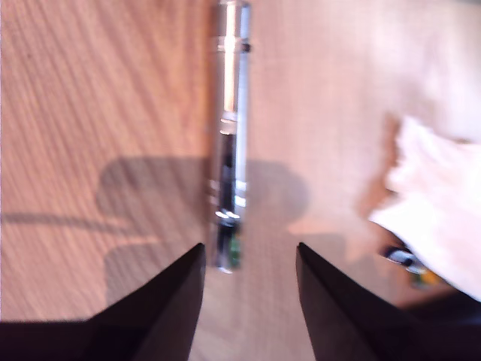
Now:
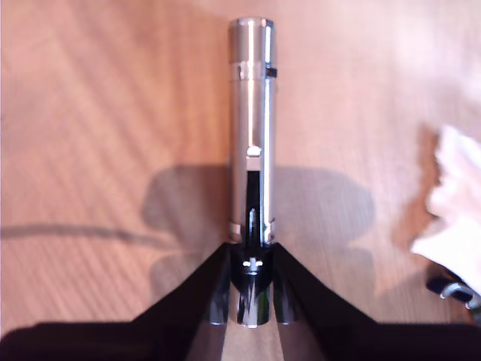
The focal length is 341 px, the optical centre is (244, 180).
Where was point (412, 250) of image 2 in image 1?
[370, 219]
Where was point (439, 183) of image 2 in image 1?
[395, 164]
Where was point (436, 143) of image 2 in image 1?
[397, 130]
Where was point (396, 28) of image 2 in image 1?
[374, 27]
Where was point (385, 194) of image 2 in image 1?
[353, 169]
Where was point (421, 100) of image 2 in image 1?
[388, 92]
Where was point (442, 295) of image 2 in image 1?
[389, 259]
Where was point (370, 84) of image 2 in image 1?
[349, 73]
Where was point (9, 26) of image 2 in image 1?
out of view
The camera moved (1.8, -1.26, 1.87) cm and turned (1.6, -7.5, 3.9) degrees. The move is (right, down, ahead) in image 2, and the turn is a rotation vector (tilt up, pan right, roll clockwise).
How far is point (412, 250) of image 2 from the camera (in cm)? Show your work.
Match in image 1: (370, 219)
Lens distortion: small
Without the rotation = (370, 219) rotated by (-1.6, 7.5, -3.9) degrees = (427, 221)
Shift in y = 221 − 250 = -29 px
Pixels from centre = 221 − 180 = 41 px
Depth = (focal length × move down − pixels from centre × move ahead) / shift = (341 × (-1.26) − 41 × 1.87) / (-29) = (-429.66 − 76.67) / (-29) = -506.33 / (-29) = 17.5 cm
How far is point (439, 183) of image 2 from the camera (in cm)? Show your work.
Match in image 1: (395, 164)
Lens distortion: small
Without the rotation = (395, 164) rotated by (-1.6, 7.5, -3.9) degrees = (450, 160)
Shift in y = 160 − 183 = -23 px
Pixels from centre = 160 − 180 = -20 px
Depth = (focal length × move down − pixels from centre × move ahead) / shift = (341 × (-1.26) − (-20) × 1.87) / (-23) = (-429.66 − (-37.4)) / (-23) = -392.26 / (-23) = 17.1 cm
